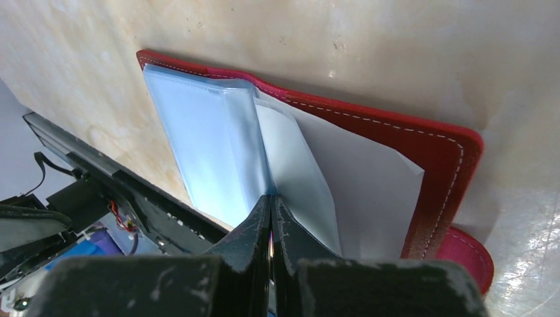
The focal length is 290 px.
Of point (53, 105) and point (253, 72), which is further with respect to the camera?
point (53, 105)

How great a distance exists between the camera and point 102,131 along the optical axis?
0.929 feet

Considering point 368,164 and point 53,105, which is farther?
point 53,105

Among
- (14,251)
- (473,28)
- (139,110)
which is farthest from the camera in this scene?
(14,251)

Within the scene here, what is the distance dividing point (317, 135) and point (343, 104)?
0.050 feet

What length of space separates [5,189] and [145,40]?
659 millimetres

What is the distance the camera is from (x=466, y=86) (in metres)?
0.069

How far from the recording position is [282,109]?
0.341ft

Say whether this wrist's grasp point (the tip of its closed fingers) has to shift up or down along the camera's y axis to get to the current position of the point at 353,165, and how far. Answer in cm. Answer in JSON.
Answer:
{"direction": "up", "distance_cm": 1.9}

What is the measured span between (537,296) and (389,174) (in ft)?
0.197

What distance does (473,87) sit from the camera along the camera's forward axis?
0.225 ft

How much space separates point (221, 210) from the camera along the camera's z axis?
6.70 inches

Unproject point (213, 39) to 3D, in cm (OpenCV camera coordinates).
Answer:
(-2.7, -4.9, 11.4)

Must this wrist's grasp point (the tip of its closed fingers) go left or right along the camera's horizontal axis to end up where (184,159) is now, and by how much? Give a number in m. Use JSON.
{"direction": "left", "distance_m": 0.051}

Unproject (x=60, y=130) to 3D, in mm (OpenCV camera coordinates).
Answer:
(-360, -49, 463)

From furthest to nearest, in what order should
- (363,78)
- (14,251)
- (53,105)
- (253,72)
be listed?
(53,105) → (14,251) → (253,72) → (363,78)

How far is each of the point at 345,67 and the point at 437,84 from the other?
0.086ft

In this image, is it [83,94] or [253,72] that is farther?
[83,94]

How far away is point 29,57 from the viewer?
0.965 feet

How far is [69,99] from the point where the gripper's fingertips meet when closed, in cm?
26.9

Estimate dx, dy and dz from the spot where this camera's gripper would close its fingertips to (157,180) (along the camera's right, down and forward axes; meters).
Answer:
(-0.108, -0.002, 0.112)

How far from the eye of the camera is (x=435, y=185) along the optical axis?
3.31 inches

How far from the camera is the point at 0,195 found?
1.860 ft

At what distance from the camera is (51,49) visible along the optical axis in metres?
0.239

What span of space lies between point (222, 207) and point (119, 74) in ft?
0.368

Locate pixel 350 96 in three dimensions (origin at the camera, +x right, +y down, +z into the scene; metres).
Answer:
(0.022, -0.020, 0.090)

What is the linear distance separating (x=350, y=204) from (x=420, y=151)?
0.037 m
